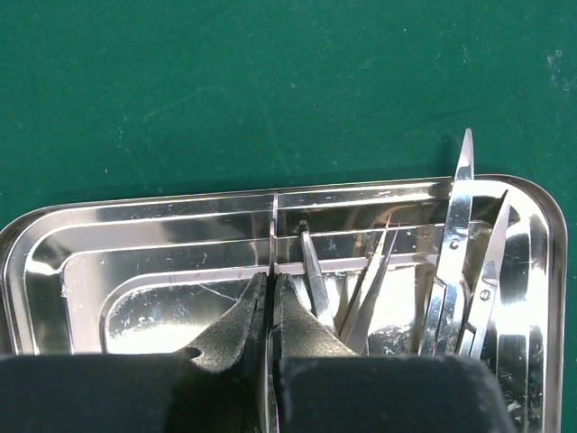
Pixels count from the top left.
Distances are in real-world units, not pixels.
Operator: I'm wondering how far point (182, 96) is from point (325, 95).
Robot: roughly 2.3 inches
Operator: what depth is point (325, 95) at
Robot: roughly 5.8 inches
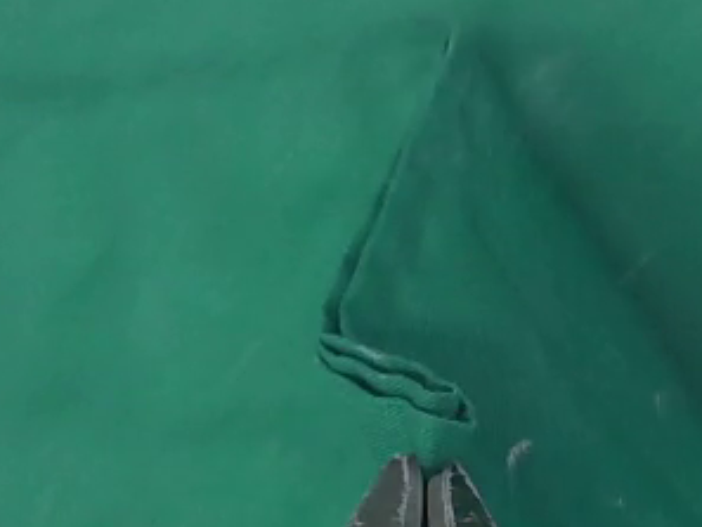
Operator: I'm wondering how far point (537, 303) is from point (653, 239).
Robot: roughly 2.0 inches
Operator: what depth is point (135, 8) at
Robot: roughly 13.4 inches
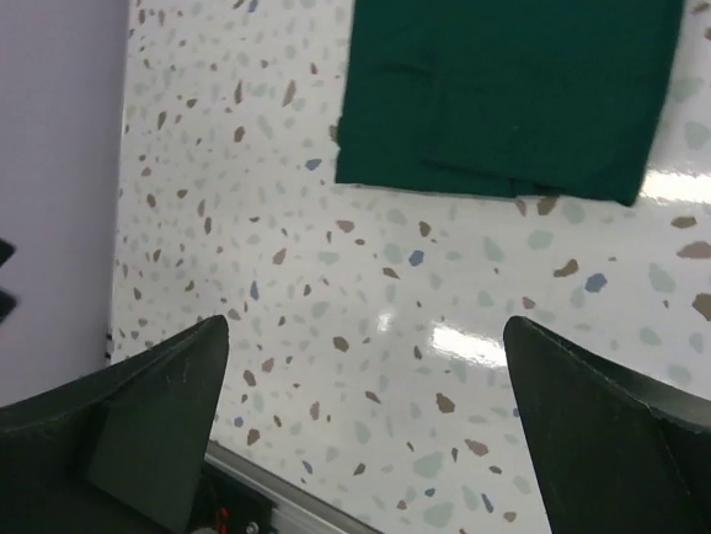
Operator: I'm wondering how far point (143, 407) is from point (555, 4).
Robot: roughly 13.6 inches
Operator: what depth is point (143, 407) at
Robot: roughly 3.8 inches
